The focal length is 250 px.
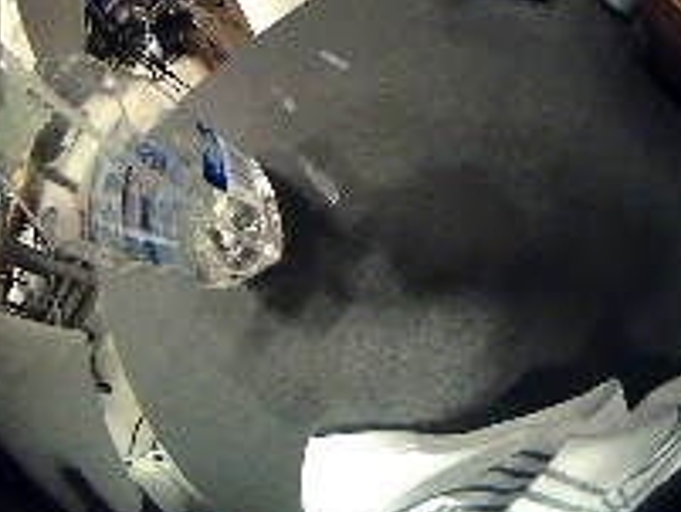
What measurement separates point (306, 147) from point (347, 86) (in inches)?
2.62

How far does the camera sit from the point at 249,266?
132 mm

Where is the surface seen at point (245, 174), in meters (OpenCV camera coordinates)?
(-0.050, -0.039, 0.123)

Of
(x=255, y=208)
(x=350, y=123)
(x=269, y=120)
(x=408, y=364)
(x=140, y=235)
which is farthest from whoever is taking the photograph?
(x=269, y=120)

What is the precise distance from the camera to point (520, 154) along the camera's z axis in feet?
0.445

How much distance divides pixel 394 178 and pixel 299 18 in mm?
253

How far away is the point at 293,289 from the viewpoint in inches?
6.84

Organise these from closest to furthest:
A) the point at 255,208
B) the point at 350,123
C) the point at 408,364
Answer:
the point at 255,208 → the point at 408,364 → the point at 350,123

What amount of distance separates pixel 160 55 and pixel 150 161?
2.678m

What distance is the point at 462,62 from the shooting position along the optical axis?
0.151 metres

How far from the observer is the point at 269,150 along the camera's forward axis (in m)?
0.195

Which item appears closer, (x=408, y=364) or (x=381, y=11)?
(x=408, y=364)

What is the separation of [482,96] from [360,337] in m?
0.187

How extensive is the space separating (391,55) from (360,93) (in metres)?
0.051

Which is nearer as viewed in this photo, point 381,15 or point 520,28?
point 520,28

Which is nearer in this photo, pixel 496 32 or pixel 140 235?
pixel 140 235

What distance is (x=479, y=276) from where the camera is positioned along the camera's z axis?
0.460ft

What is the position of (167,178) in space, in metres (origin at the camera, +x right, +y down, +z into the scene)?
(-0.069, -0.025, 0.088)

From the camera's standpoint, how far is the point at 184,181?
0.093 meters

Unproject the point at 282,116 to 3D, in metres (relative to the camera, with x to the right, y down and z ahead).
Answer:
(-0.053, -0.117, 0.196)

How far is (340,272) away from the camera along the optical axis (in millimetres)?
165

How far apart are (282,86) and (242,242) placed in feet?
0.566

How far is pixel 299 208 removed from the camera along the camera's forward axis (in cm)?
17.9
